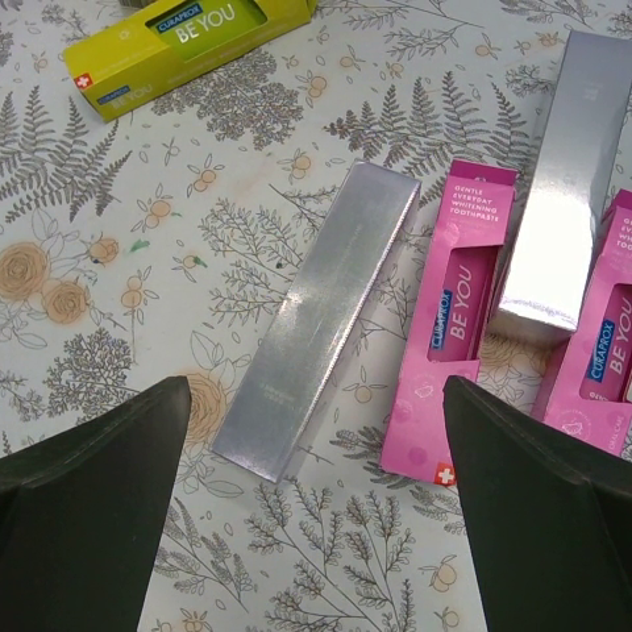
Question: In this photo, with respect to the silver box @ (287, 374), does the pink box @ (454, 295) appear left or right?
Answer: right

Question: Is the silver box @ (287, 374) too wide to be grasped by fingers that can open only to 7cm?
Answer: No

